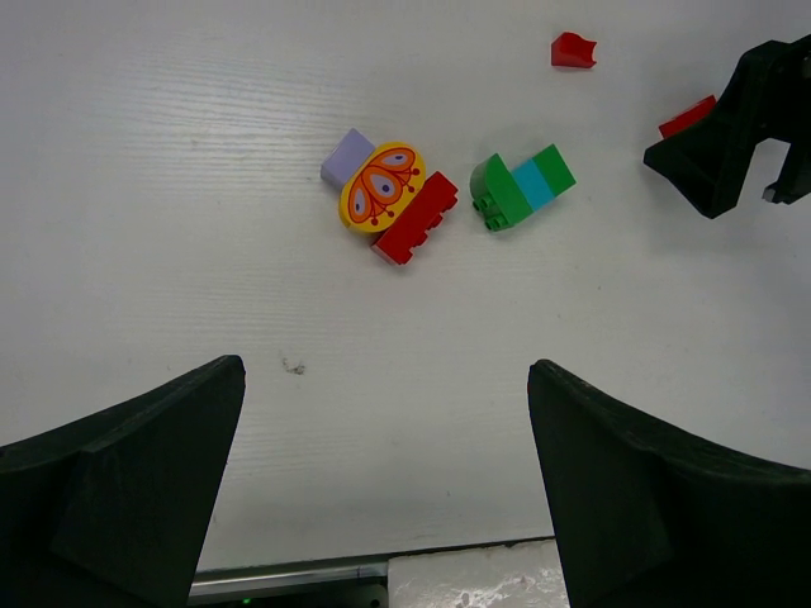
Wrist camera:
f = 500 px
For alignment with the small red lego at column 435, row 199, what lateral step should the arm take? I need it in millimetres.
27 mm to the right

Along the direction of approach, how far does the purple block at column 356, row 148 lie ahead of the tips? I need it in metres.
0.192 m

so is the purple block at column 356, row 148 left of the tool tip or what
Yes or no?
yes

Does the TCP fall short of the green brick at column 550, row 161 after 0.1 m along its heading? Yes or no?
yes

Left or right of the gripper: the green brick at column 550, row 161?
right

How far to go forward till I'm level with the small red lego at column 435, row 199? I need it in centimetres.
17.6 cm

